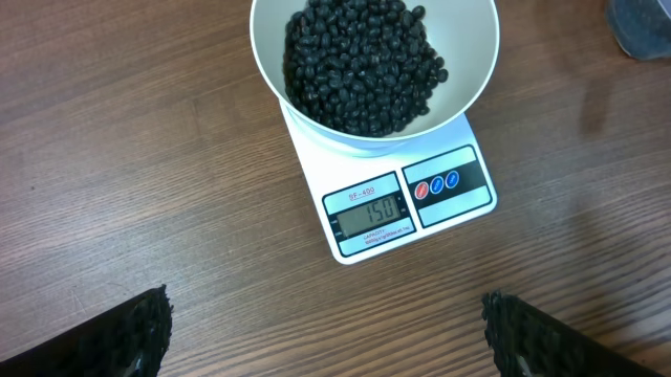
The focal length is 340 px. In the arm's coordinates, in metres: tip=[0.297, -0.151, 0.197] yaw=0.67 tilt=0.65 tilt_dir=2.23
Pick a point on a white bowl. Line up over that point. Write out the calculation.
White bowl: at (459, 21)
Spot straight below the gripper: (334, 274)
Gap right in the picture ≈ 0.096 m
Gap up in the picture ≈ 0.194 m
Picture right, in the arm's axes = (cos(yaw), sin(yaw)) = (cos(0.67), sin(0.67)) = (0.784, 0.621)
Picture up, in the arm's axes = (-sin(yaw), cos(yaw)) = (-0.621, 0.784)
Move = gap right · picture right + gap up · picture up = 0.096 · (0.784, 0.621) + 0.194 · (-0.621, 0.784) = (-0.045, 0.212) m
New position = tip + move = (0.297, -0.151) + (-0.045, 0.212) = (0.252, 0.061) m
Distance to move = √((-0.045)² + 0.212²) = 0.217 m
Already lined up (within 0.02 m)? 0.217 ≥ 0.02, so no
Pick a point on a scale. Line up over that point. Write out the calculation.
Scale: at (392, 197)
Spot straight below the gripper: (334, 274)
Gap right in the picture ≈ 0.049 m
Gap up in the picture ≈ 0.066 m
Picture right, in the arm's axes = (cos(yaw), sin(yaw)) = (cos(0.67), sin(0.67)) = (0.784, 0.621)
Picture up, in the arm's axes = (-sin(yaw), cos(yaw)) = (-0.621, 0.784)
Move = gap right · picture right + gap up · picture up = 0.049 · (0.784, 0.621) + 0.066 · (-0.621, 0.784) = (-0.003, 0.082) m
New position = tip + move = (0.297, -0.151) + (-0.003, 0.082) = (0.294, -0.069) m
Distance to move = √((-0.003)² + 0.082²) = 0.082 m
Already lined up (within 0.02 m)? 0.082 ≥ 0.02, so no
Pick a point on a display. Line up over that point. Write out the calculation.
Display: at (358, 220)
Spot straight below the gripper: (334, 274)
Gap right in the picture ≈ 0.020 m
Gap up in the picture ≈ 0.045 m
Picture right, in the arm's axes = (cos(yaw), sin(yaw)) = (cos(0.67), sin(0.67)) = (0.784, 0.621)
Picture up, in the arm's axes = (-sin(yaw), cos(yaw)) = (-0.621, 0.784)
Move = gap right · picture right + gap up · picture up = 0.020 · (0.784, 0.621) + 0.045 · (-0.621, 0.784) = (-0.012, 0.048) m
New position = tip + move = (0.297, -0.151) + (-0.012, 0.048) = (0.285, -0.103) m
Distance to move = √((-0.012)² + 0.048²) = 0.049 m
Already lined up (within 0.02 m)? 0.049 ≥ 0.02, so no
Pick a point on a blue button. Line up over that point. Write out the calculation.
Blue button: at (453, 177)
Spot straight below the gripper: (334, 274)
Gap right in the picture ≈ 0.103 m
Gap up in the picture ≈ 0.083 m
Picture right, in the arm's axes = (cos(yaw), sin(yaw)) = (cos(0.67), sin(0.67)) = (0.784, 0.621)
Picture up, in the arm's axes = (-sin(yaw), cos(yaw)) = (-0.621, 0.784)
Move = gap right · picture right + gap up · picture up = 0.103 · (0.784, 0.621) + 0.083 · (-0.621, 0.784) = (0.029, 0.129) m
New position = tip + move = (0.297, -0.151) + (0.029, 0.129) = (0.326, -0.022) m
Distance to move = √(0.029² + 0.129²) = 0.132 m
Already lined up (within 0.02 m)? 0.132 ≥ 0.02, so no
